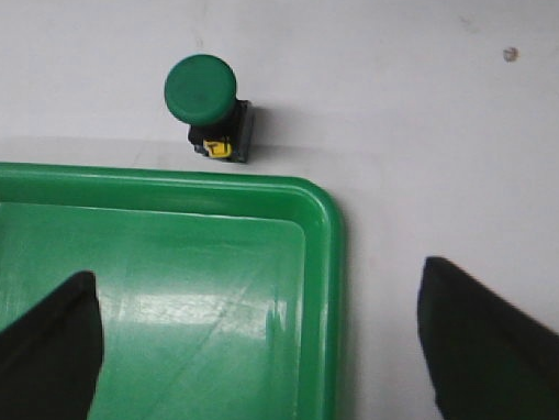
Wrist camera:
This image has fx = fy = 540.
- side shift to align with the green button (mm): 31 left
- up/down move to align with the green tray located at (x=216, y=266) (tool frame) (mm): 104 down
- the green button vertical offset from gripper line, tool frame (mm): 8 up
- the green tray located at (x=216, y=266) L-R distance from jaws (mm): 26 left
